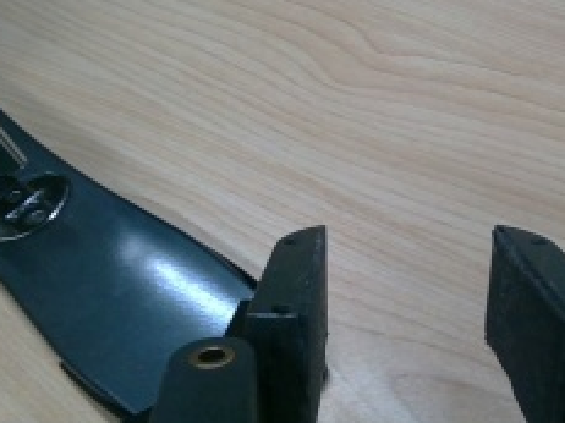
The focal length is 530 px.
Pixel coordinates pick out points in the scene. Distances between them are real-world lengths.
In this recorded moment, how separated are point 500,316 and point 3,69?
0.25 meters

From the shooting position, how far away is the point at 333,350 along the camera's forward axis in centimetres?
14.5

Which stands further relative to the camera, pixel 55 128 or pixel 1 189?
pixel 55 128

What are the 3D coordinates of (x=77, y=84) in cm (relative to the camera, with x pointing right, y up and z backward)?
(-8.6, 5.4, -24.6)

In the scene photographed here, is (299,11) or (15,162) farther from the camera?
(299,11)

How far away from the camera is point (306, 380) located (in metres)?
0.07

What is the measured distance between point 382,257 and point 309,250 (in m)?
0.07

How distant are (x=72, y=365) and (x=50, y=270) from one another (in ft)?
0.11

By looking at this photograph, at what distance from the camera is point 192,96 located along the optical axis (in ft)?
0.74

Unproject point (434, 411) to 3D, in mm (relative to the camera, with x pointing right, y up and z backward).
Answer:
(39, -51, -129)

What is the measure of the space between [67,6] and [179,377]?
0.27 m

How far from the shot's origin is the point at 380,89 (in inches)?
8.22

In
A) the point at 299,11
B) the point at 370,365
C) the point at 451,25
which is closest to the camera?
the point at 370,365

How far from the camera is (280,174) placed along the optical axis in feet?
0.62

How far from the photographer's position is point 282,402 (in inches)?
2.98

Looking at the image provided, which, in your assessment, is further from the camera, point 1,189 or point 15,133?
point 15,133

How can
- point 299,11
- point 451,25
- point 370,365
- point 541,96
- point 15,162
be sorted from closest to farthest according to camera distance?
point 370,365, point 15,162, point 541,96, point 451,25, point 299,11

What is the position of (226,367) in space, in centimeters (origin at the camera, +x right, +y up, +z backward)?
(-0.7, -2.0, -6.8)

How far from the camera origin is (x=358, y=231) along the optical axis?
0.17m

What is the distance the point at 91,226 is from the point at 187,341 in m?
0.05

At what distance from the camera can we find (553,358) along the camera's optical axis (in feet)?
0.23

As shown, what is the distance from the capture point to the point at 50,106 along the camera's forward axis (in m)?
0.24

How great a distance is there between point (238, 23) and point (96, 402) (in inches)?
7.04
